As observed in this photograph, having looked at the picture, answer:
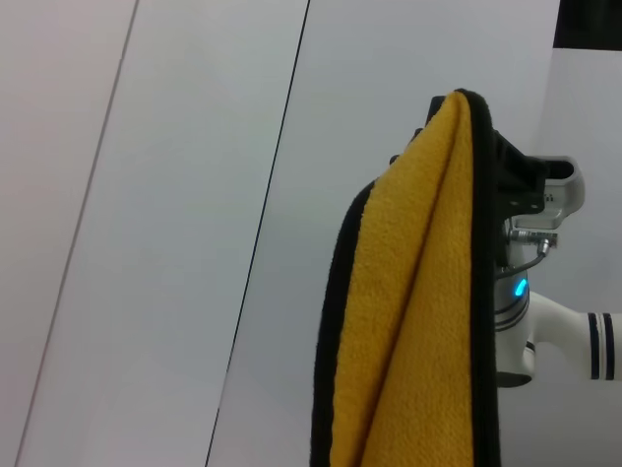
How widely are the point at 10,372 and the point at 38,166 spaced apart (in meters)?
0.173

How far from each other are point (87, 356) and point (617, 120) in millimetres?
1164

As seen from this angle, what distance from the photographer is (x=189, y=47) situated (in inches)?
26.73

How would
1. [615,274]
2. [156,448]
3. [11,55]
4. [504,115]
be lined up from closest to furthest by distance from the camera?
[11,55] → [156,448] → [504,115] → [615,274]

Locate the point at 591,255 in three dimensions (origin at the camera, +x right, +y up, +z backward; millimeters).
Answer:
(530, -42, -1149)

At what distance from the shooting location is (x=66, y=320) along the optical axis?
55.1 centimetres

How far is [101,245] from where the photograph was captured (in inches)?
22.88

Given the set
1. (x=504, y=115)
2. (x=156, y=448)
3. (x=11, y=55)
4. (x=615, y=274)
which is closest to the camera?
(x=11, y=55)

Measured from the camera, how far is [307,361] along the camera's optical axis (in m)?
0.848

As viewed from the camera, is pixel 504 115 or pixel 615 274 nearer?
pixel 504 115

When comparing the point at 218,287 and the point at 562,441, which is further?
the point at 562,441

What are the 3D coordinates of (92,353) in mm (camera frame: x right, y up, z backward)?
(-214, -117, -588)

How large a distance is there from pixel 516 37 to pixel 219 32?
0.456 m

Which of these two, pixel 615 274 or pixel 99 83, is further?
pixel 615 274

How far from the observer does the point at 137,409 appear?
67.0 cm

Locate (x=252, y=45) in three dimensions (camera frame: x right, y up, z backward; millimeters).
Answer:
(-79, 253, -810)

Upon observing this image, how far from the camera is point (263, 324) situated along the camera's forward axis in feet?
2.839

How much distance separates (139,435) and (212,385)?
0.155 meters

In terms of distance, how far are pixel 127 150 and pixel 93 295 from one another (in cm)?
14.7

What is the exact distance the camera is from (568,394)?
116.7 cm

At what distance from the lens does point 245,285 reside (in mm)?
880

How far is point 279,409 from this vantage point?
841mm

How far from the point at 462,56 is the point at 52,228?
65.5 cm
